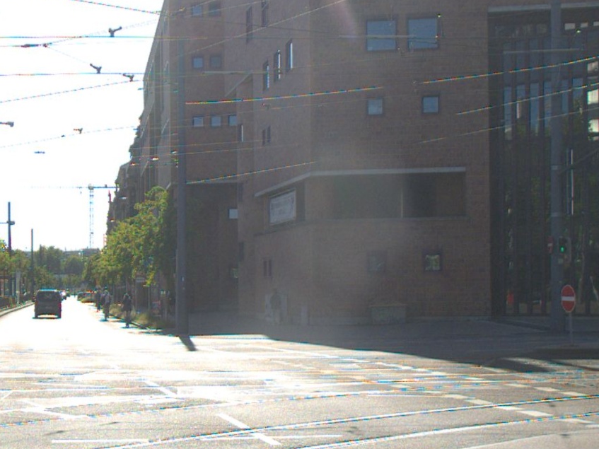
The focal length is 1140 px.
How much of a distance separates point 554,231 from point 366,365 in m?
21.6

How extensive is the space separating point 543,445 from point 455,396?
17.7 feet

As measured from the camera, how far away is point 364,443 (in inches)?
467

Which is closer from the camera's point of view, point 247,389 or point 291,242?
point 247,389

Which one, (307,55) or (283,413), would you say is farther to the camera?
(307,55)

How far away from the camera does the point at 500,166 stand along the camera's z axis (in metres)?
51.7

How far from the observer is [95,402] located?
16.2 metres

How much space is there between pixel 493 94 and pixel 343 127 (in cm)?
744

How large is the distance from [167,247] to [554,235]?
19.7 meters

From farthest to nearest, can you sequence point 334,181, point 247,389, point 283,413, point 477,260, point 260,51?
1. point 260,51
2. point 334,181
3. point 477,260
4. point 247,389
5. point 283,413

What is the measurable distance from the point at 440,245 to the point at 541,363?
2852 cm

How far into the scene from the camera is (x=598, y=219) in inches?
1948

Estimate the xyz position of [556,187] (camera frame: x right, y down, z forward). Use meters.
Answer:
(9.33, -1.24, 43.35)

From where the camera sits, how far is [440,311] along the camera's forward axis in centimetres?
5116

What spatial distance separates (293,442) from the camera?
11.9 m

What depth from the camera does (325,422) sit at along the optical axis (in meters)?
13.8

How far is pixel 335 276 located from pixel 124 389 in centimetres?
3359

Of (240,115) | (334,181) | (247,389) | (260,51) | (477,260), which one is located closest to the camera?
(247,389)

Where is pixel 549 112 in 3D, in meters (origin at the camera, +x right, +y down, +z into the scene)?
(9.08, -3.90, 43.55)

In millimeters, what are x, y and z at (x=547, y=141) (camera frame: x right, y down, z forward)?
(10498, -3332, 50759)

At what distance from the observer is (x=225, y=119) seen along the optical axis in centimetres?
7709

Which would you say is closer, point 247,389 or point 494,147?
point 247,389

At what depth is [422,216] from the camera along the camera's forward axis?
63563 mm
